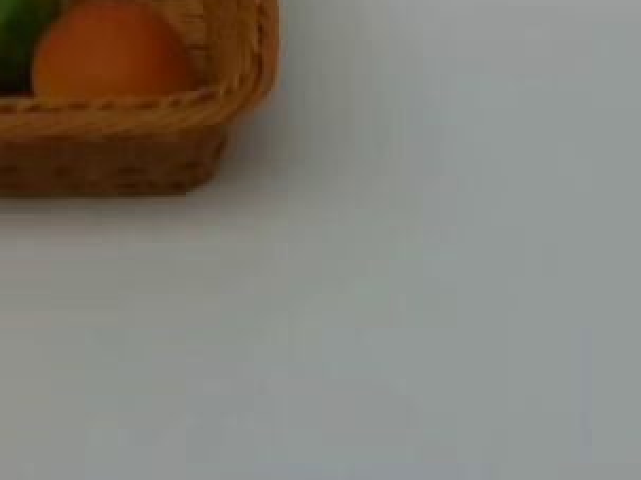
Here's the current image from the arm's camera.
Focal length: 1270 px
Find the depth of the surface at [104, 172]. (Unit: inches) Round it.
21

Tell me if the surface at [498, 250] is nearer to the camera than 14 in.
nope

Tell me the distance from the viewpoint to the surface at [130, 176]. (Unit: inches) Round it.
21

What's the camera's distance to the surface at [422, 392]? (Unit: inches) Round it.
19

